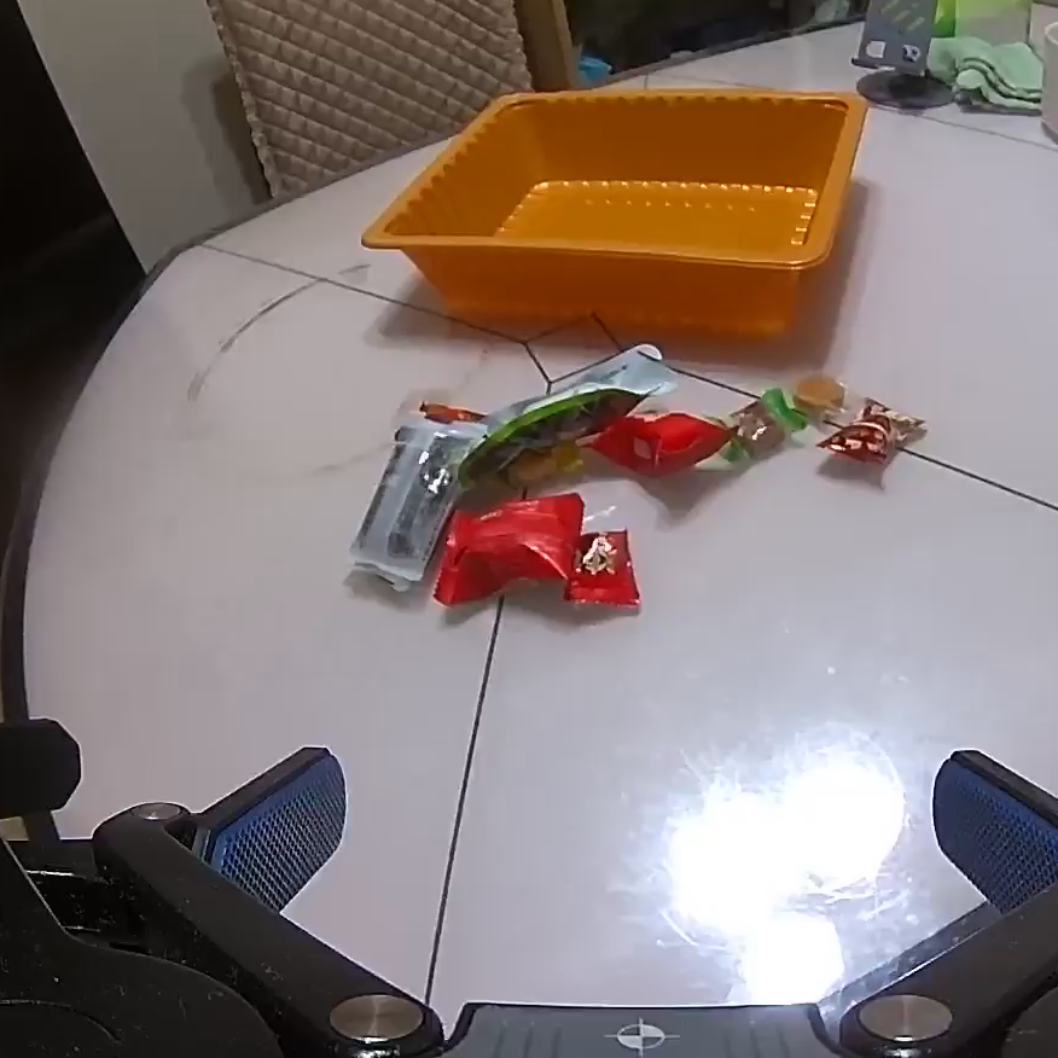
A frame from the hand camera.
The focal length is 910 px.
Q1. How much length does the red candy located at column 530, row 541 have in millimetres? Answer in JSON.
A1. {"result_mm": 63}

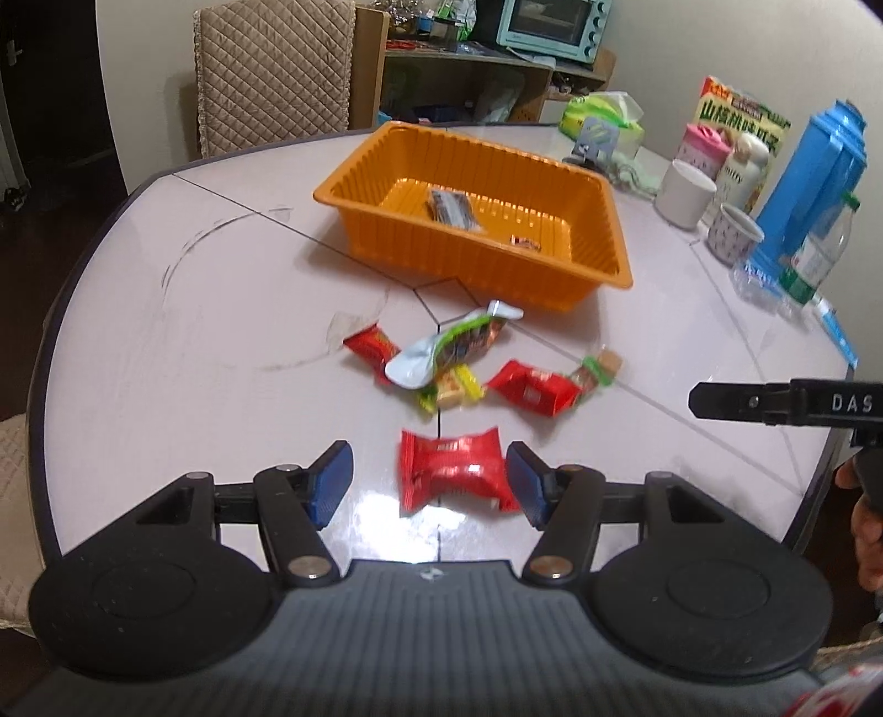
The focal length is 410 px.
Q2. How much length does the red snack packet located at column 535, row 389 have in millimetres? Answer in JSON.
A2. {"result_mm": 59}

